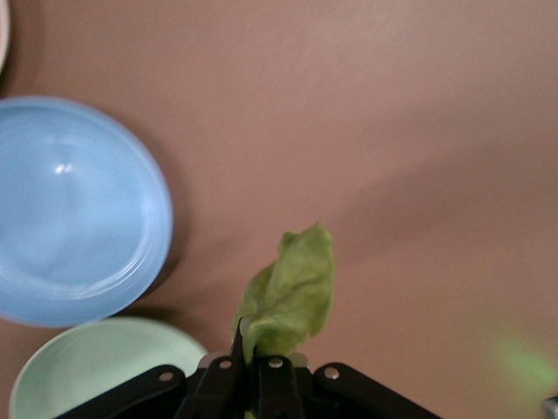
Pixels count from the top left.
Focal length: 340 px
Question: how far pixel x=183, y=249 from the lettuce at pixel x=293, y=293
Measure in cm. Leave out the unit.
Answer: 20.4

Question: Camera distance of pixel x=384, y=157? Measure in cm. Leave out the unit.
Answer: 33.4

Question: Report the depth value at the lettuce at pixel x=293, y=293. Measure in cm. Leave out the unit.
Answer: 14.4

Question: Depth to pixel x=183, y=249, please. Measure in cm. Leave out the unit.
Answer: 32.3

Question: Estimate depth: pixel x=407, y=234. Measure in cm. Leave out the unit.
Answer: 35.4

